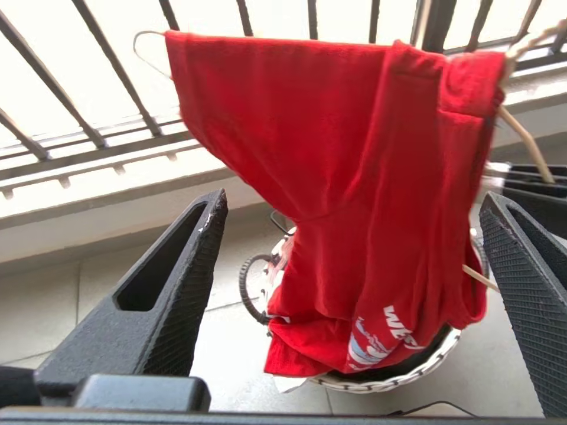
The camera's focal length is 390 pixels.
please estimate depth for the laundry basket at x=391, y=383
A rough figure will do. about 0.61 metres
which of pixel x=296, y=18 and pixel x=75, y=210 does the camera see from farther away pixel x=75, y=210
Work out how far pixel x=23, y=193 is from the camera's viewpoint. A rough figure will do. about 0.95 metres
